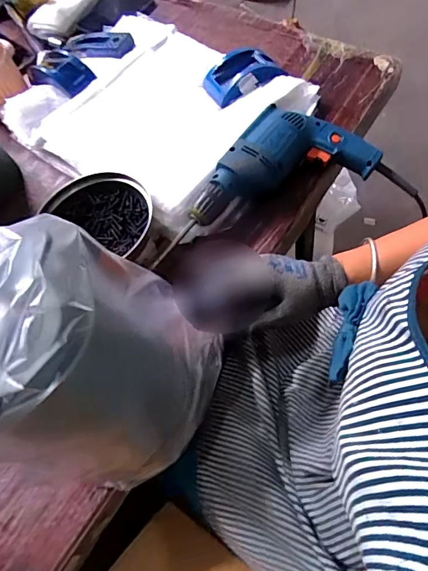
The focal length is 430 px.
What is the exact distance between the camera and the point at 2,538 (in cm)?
47.2

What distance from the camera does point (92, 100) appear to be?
0.696m

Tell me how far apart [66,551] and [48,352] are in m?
0.299

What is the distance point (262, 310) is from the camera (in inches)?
17.03

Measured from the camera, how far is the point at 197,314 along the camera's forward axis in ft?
1.441

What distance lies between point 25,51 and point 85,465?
2.550 feet

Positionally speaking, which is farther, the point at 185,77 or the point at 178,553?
the point at 185,77

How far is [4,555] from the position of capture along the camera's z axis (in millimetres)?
465

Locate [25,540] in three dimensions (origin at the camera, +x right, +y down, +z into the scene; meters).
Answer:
(-0.175, 0.238, 0.466)

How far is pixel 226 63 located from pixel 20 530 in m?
0.636

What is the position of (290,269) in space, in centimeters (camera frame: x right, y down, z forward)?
(8.2, -2.0, 43.2)

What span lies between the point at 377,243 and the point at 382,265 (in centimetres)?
3.6

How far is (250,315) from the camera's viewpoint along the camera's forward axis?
1.424 ft

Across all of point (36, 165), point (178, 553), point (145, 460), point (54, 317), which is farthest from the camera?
point (36, 165)

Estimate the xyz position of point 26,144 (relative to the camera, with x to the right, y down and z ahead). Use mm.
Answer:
(-293, -234, 701)

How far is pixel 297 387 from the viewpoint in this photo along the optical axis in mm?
538

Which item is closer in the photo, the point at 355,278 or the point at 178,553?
the point at 355,278

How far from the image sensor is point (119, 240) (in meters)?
0.547

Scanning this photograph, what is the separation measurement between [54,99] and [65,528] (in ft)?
1.999

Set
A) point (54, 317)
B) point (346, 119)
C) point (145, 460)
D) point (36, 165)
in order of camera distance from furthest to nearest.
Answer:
point (36, 165)
point (346, 119)
point (145, 460)
point (54, 317)

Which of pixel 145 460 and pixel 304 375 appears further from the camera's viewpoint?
pixel 304 375

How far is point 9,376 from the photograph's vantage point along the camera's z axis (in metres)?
0.238

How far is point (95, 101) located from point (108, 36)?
149mm
